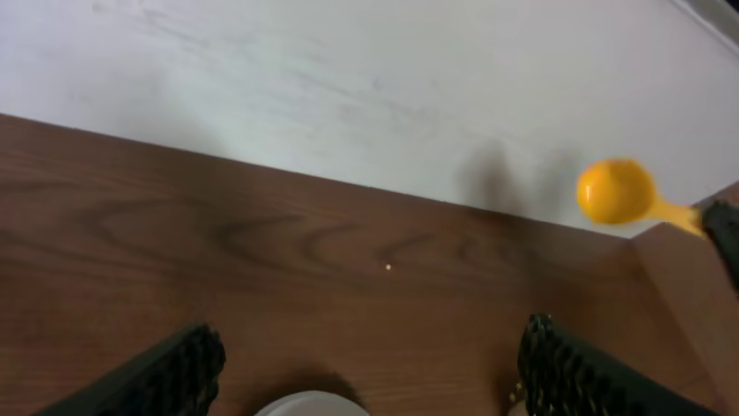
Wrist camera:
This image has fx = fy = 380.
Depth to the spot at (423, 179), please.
Roughly 0.541 metres.
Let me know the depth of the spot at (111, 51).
The spot at (111, 51) sits about 0.318 metres away.
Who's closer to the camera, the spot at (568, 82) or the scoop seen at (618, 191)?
It's the scoop seen at (618, 191).
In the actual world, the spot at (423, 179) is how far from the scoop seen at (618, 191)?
roughly 0.249 metres
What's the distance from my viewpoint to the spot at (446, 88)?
0.410 metres, roughly.
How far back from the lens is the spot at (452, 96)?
The spot at (452, 96) sits about 0.421 metres away.
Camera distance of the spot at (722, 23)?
0.429 metres or so.
